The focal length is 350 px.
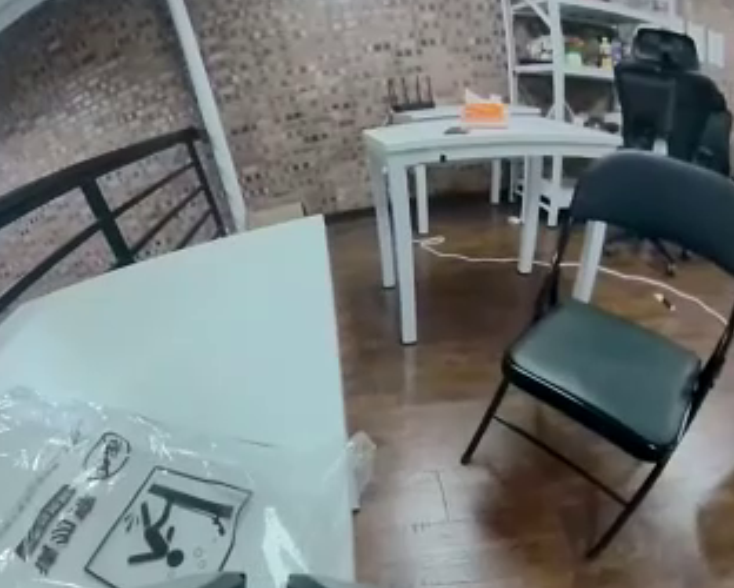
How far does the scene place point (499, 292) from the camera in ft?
5.723

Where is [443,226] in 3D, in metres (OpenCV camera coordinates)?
(0.509, -0.448, 2.494)

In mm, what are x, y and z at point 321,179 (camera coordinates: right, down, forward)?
(-311, -847, 2678)

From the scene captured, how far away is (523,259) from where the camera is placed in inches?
73.35

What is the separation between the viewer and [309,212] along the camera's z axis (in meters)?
2.775

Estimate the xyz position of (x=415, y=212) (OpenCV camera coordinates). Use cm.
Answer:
(34.0, -56.6, 261.4)

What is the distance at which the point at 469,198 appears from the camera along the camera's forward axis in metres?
2.957

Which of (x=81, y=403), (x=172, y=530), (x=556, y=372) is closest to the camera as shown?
(x=172, y=530)

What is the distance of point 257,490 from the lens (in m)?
0.151

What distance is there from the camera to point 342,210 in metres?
2.809

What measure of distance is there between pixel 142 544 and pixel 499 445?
1.058m

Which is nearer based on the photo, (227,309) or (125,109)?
(227,309)

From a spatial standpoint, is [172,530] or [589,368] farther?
[589,368]

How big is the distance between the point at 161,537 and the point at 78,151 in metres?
3.129

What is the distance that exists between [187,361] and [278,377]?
0.288ft

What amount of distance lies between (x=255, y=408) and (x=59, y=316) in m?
0.397

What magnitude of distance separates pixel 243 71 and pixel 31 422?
104.47 inches

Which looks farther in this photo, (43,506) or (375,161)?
(375,161)

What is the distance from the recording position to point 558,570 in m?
0.672

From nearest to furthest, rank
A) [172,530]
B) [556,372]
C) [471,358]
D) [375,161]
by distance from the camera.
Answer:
[172,530]
[556,372]
[471,358]
[375,161]

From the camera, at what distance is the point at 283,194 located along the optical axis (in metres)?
2.677

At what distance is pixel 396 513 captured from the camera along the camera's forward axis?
82.0 cm

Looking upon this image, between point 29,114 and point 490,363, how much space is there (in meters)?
3.401
